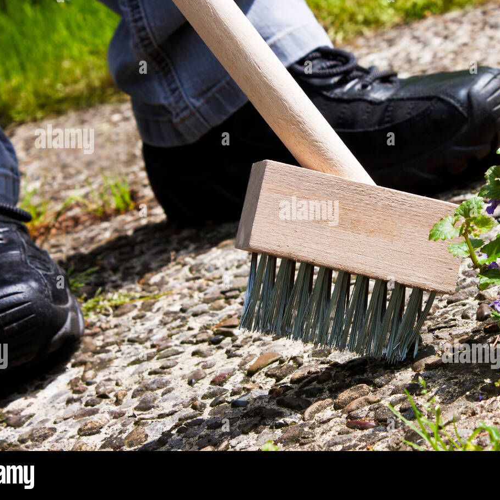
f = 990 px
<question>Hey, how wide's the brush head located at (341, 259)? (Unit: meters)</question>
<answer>0.131 m</answer>
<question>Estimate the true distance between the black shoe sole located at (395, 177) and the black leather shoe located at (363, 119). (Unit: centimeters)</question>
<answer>5.1 cm</answer>
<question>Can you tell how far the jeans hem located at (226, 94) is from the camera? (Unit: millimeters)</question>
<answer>768 mm</answer>
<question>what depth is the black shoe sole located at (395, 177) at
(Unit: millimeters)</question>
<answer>759 mm</answer>
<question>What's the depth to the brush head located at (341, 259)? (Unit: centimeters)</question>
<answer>58.5 cm</answer>
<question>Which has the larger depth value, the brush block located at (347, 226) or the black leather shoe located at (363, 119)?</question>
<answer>the black leather shoe</answer>
